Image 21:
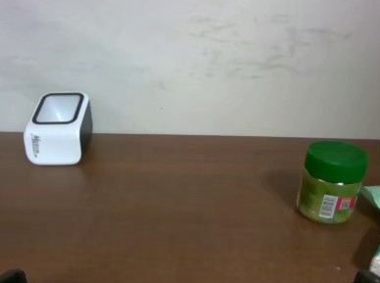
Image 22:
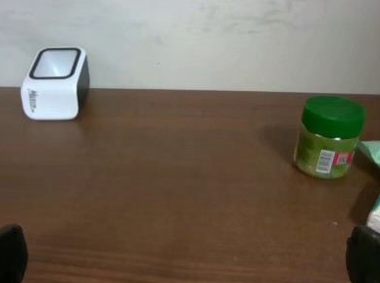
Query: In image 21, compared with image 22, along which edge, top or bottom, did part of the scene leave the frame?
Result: bottom
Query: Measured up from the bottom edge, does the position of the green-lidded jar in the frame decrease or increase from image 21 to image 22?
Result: increase
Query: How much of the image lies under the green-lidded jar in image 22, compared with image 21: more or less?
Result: more
